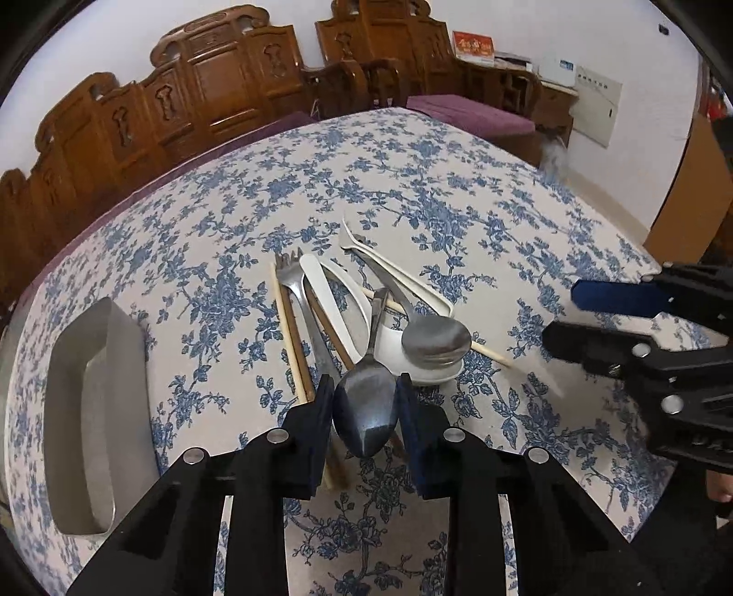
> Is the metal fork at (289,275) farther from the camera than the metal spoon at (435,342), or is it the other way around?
metal fork
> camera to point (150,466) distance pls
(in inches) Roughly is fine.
5
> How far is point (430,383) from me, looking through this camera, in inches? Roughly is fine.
6
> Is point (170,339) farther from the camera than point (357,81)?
nope
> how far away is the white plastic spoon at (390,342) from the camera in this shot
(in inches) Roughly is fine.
8
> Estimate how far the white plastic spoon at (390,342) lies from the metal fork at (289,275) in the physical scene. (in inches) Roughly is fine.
4
